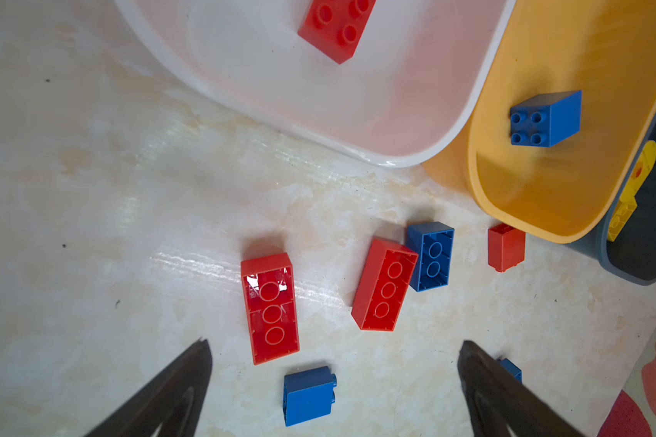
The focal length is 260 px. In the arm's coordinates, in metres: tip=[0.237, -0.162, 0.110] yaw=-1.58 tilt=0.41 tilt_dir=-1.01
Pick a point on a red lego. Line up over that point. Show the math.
Red lego: pixel (340, 9)
Where the gripper would land: (283, 248)
Offset right in the image ~ 0.035 m
Offset up in the image ~ 0.135 m
Image right, in the arm's axes = (cos(yaw), sin(yaw)) = (cos(-1.58), sin(-1.58)) = (-0.009, -1.000)
Image up, in the arm's axes = (-sin(yaw), cos(yaw)) = (1.000, -0.009)
Move = offset right * image right + offset up * image up = 0.035 * (-0.009, -1.000) + 0.135 * (1.000, -0.009) = (0.135, -0.036) m
Goal = tip + move = (0.237, -0.162) + (0.135, -0.036) = (0.372, -0.198) m
Length of the move = sqrt(0.135**2 + (-0.036)**2) = 0.140 m
Lined up before moving (within 0.02 m)? 0.140 >= 0.02, so no
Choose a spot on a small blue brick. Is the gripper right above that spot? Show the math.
Small blue brick: pixel (430, 236)
Where the gripper would land: (283, 248)
Offset right in the image ~ 0.122 m
Offset up in the image ~ -0.005 m, after correcting for the viewing angle (in raw pixels, the point is above the landing spot)
Image right, in the arm's axes = (cos(yaw), sin(yaw)) = (cos(-1.58), sin(-1.58)) = (-0.009, -1.000)
Image up, in the arm's axes = (-sin(yaw), cos(yaw)) = (1.000, -0.009)
Move = offset right * image right + offset up * image up = 0.122 * (-0.009, -1.000) + (-0.005) * (1.000, -0.009) = (-0.006, -0.122) m
Goal = tip + move = (0.237, -0.162) + (-0.006, -0.122) = (0.231, -0.284) m
Length of the move = sqrt((-0.006)**2 + (-0.122)**2) = 0.122 m
Lined up (within 0.02 m)? 0.122 >= 0.02, so no
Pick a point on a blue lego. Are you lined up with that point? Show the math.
Blue lego: pixel (546, 118)
Where the gripper would land: (283, 248)
Offset right in the image ~ 0.204 m
Offset up in the image ~ 0.084 m
Image right, in the arm's axes = (cos(yaw), sin(yaw)) = (cos(-1.58), sin(-1.58)) = (-0.009, -1.000)
Image up, in the arm's axes = (-sin(yaw), cos(yaw)) = (1.000, -0.009)
Move = offset right * image right + offset up * image up = 0.204 * (-0.009, -1.000) + 0.084 * (1.000, -0.009) = (0.082, -0.205) m
Goal = tip + move = (0.237, -0.162) + (0.082, -0.205) = (0.319, -0.367) m
Length of the move = sqrt(0.082**2 + (-0.205)**2) = 0.221 m
Lined up (within 0.02 m)? 0.221 >= 0.02, so no
